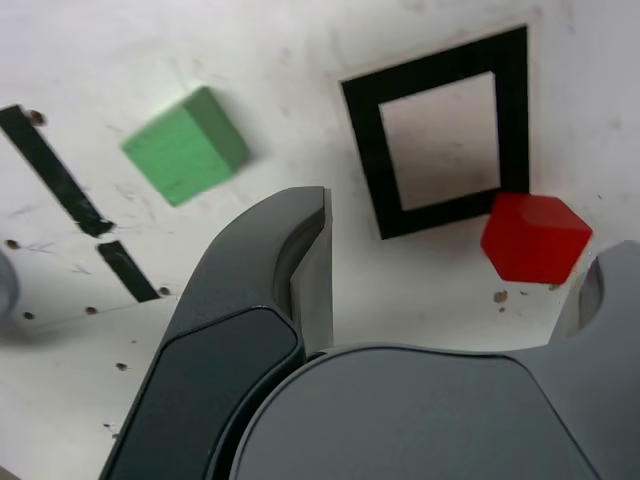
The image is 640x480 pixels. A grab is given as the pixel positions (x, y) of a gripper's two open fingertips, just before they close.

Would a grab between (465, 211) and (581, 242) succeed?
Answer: Yes

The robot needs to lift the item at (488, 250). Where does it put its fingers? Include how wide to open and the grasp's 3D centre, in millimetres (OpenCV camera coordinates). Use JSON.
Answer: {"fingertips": [[471, 212], [588, 219]], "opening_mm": 74, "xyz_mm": [131, -15, 238]}

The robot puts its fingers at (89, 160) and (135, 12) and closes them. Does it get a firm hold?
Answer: No

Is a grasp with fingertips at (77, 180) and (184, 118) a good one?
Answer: No

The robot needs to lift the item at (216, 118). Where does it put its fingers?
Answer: [[133, 107], [252, 172]]

